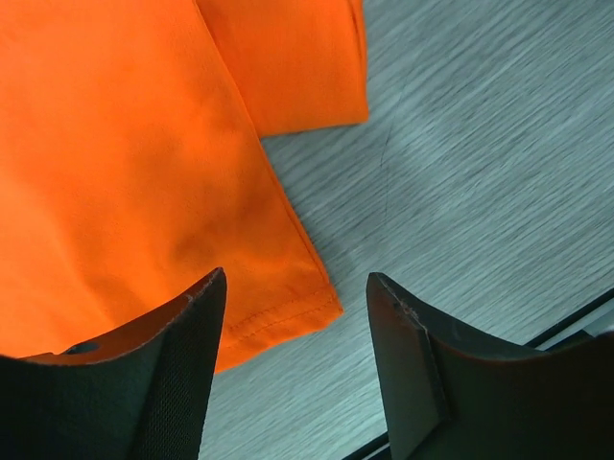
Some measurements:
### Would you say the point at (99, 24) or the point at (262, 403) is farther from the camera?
The point at (262, 403).

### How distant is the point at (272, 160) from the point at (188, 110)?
Approx. 0.037 metres.

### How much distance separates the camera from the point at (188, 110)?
Approx. 0.143 metres.

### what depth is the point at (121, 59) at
Approx. 0.138 metres.

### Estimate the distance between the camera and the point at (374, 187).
Approx. 0.160 metres.

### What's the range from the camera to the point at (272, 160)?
Approx. 0.155 metres.

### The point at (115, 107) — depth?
Approx. 0.143 metres.

